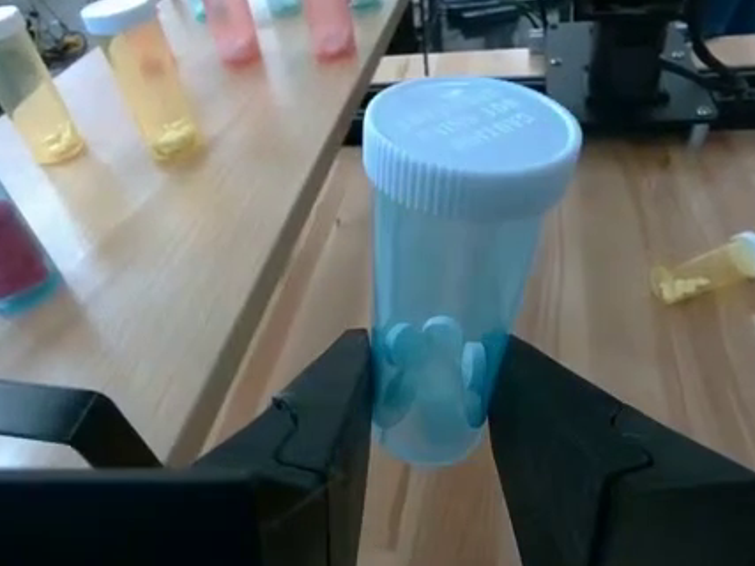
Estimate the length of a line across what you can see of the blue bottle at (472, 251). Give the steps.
True size ~ 6.4 cm
Endpoints: (472, 78), (472, 450)
Apparent size = 450 - 78 = 372 px
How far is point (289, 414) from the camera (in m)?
0.070
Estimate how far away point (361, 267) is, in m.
0.384
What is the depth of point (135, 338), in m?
0.161
